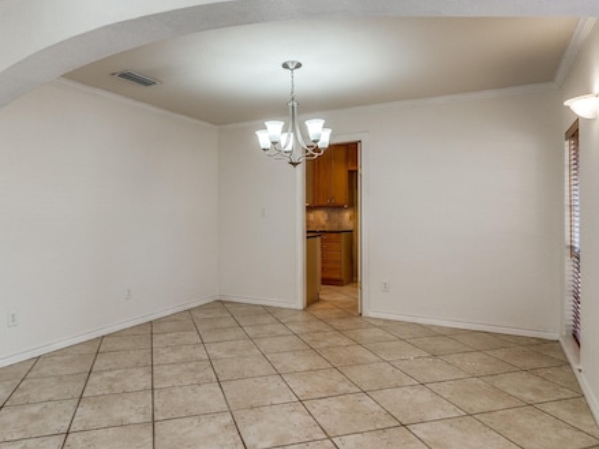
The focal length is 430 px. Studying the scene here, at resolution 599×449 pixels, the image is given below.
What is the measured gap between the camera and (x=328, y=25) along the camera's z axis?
274 cm

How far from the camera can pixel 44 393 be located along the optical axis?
276cm

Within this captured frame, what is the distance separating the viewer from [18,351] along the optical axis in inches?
131

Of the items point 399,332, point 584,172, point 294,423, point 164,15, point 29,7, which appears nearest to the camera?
point 164,15

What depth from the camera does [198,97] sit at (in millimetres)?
4339

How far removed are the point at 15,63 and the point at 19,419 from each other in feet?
6.59

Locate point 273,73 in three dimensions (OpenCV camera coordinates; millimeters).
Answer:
(-229, -1270, 3608)

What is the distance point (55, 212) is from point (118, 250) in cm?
80

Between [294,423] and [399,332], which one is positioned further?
[399,332]

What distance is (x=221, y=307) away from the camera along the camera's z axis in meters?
5.40

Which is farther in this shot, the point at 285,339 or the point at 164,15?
the point at 285,339

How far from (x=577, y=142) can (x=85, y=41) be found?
359 cm

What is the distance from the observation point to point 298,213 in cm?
540

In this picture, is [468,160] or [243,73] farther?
[468,160]

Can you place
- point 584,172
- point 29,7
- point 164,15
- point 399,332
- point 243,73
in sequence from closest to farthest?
point 164,15 < point 29,7 < point 584,172 < point 243,73 < point 399,332

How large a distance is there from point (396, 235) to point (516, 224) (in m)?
1.16

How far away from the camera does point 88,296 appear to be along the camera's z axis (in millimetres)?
3961

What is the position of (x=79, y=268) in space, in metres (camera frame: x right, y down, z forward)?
(-2.07, 0.41, 3.88)

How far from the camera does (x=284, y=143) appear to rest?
3927mm

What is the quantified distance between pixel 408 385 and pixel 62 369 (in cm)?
261

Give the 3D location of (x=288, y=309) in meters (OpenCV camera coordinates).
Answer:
(-0.15, 1.06, 5.40)

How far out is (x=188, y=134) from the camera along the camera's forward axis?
17.4 ft

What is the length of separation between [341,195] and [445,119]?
293 centimetres
